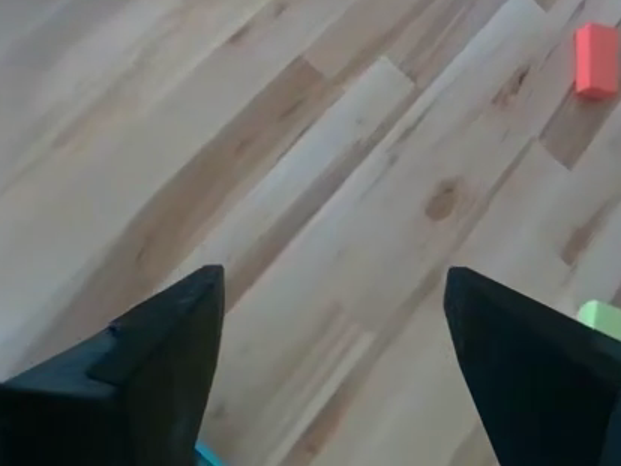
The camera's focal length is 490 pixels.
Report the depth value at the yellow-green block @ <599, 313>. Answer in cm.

36 cm

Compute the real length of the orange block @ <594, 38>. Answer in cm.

6 cm

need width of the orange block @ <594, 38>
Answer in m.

0.04 m

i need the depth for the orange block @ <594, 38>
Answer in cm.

41 cm

